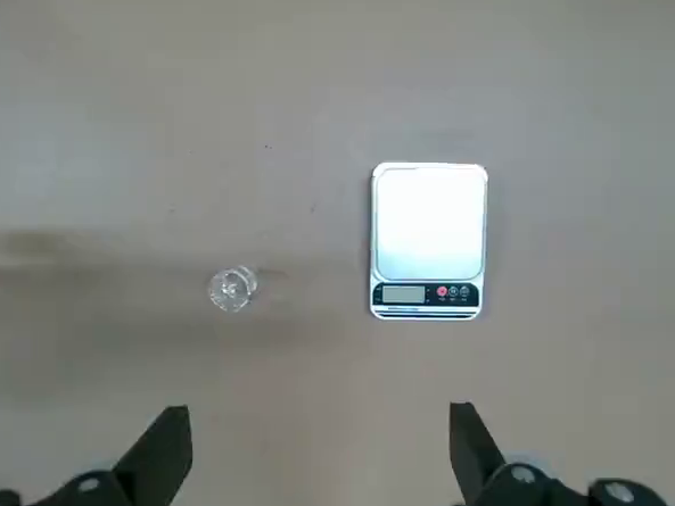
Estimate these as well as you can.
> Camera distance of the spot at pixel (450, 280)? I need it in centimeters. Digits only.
56.2
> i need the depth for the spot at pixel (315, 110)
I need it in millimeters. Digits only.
567
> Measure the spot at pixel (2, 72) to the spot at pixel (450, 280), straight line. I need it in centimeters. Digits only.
63.0
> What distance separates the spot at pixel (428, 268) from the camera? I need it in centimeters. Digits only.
55.9
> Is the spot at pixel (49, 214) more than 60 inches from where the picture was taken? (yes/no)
no
